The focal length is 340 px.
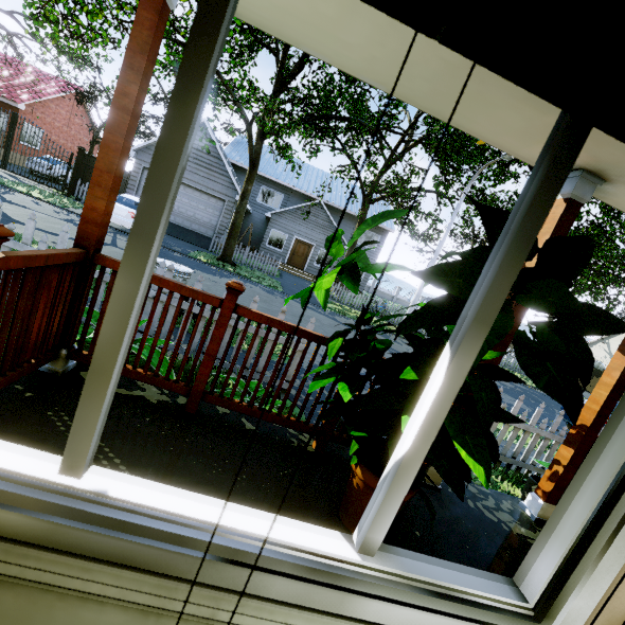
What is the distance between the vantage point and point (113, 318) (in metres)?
0.68

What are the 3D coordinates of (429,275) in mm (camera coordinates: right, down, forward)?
(480, -150, 1417)

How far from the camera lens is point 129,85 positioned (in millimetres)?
2114

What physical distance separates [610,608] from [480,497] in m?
2.55

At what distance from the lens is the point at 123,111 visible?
2141mm

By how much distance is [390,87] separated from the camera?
8.03 ft

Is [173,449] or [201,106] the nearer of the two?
[201,106]

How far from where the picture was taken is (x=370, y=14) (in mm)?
1842

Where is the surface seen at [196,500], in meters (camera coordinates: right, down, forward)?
(-0.29, 0.46, 0.82)

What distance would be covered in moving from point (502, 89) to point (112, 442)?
313 centimetres

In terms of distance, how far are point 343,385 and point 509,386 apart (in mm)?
16032

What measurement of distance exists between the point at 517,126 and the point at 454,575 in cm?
261

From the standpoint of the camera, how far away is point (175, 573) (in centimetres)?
76

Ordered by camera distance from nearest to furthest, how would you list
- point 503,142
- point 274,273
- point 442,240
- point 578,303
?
1. point 578,303
2. point 503,142
3. point 442,240
4. point 274,273

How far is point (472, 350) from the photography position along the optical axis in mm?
787

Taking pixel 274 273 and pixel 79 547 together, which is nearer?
pixel 79 547

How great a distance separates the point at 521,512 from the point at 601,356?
4176cm

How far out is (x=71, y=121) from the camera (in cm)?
2603

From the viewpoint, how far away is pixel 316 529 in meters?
0.89

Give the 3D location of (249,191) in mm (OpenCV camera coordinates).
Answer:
(-3031, -5747, 16023)

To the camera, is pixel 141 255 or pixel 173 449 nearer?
pixel 141 255

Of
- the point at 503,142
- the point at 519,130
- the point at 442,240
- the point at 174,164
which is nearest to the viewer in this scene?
the point at 174,164

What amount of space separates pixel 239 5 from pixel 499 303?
2578 millimetres
